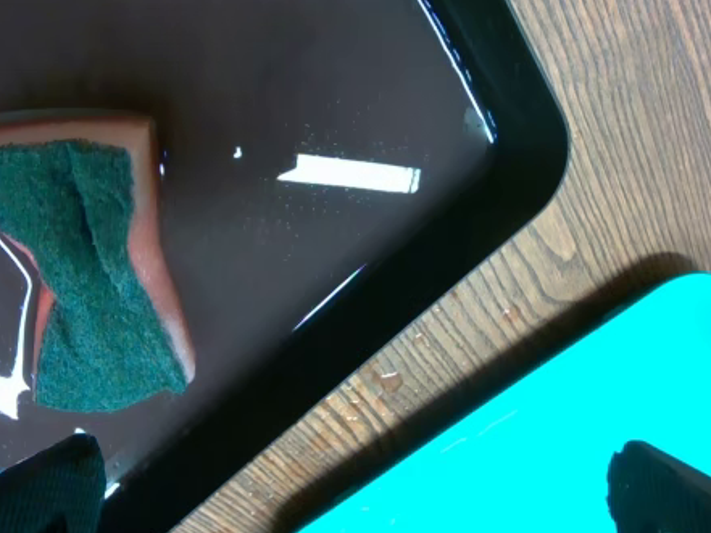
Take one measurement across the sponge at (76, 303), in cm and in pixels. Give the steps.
True size: about 9.3 cm
Opposite edges: (45, 120), (95, 411)
Size in pixels = sqrt((95 - 45)^2 + (411 - 120)^2) = 295 px
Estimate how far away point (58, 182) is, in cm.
14.2
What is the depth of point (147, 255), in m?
0.167
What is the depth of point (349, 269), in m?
0.215
